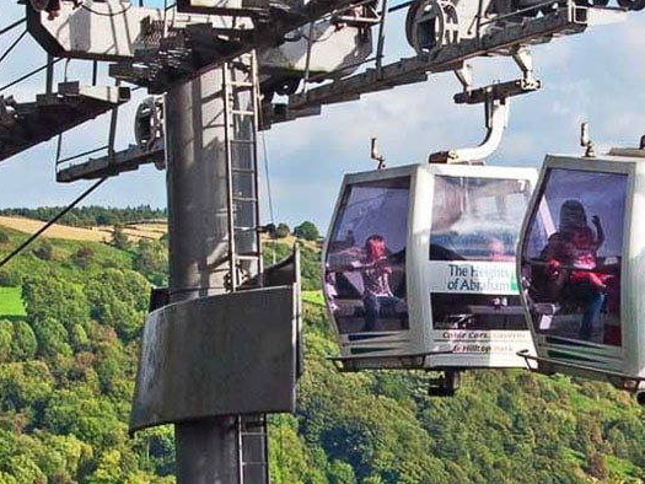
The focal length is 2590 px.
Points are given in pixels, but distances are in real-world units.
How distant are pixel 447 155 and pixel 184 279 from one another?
17.5ft

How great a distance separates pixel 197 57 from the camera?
13.9 metres

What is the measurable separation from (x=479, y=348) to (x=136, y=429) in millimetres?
4647

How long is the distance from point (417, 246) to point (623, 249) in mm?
2965

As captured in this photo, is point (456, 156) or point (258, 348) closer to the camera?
point (258, 348)

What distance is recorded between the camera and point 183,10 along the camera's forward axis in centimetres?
1329

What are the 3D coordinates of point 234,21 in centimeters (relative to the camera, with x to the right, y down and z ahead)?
(-46, -115, 1356)

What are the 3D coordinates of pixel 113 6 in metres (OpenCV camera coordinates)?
(-1.14, -1.29, 14.26)

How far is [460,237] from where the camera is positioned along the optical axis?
19.1 metres

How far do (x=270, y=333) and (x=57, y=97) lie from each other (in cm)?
261

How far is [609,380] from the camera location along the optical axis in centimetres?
1639

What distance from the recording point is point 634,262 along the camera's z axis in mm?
16362

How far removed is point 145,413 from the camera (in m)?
14.5

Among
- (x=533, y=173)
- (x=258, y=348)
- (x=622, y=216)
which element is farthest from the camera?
(x=533, y=173)

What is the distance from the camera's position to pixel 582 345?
54.7 feet

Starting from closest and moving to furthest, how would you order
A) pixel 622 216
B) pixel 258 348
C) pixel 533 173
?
pixel 258 348 → pixel 622 216 → pixel 533 173

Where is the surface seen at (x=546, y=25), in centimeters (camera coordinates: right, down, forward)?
(114, -111, 1323)

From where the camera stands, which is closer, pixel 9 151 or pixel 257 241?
pixel 257 241

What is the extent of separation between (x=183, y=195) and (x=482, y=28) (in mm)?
3226

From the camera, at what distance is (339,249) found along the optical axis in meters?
19.8

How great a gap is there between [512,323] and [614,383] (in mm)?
2891

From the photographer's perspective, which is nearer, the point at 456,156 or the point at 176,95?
the point at 176,95

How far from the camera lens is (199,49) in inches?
544
